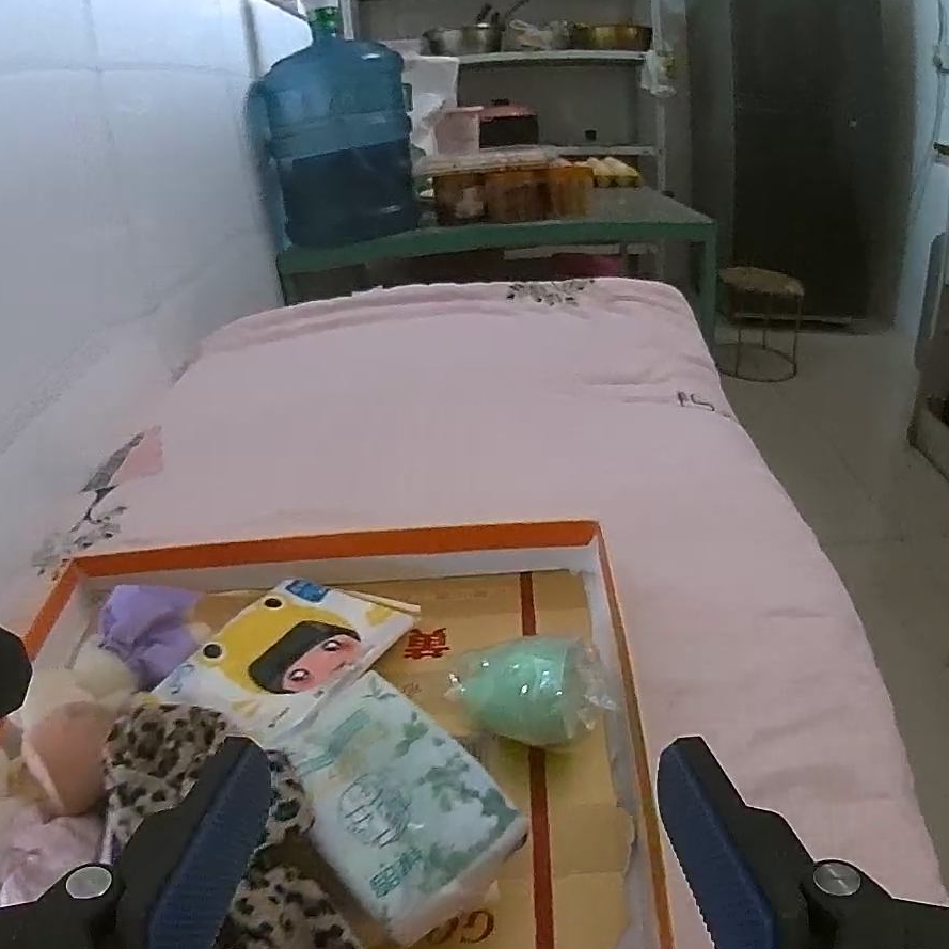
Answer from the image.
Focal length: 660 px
To separate the purple pouch from the yellow cartoon tissue pack @ [295, 660] by inserting the gripper between them, on which side of the purple pouch does it enter in the image, left or right?
a: right b: left
Answer:
a
Left or right: which direction should I push the purple pouch to widen its gap from the photo's centre line?
a: right b: left
Answer:
b
From the viewpoint of someone standing in front of the camera but facing away from the lens, on which side, left or right, does the mint-green wrapped sponge sit relative to the yellow cartoon tissue pack @ [295, 660]?
a: right b: left
Answer:
a
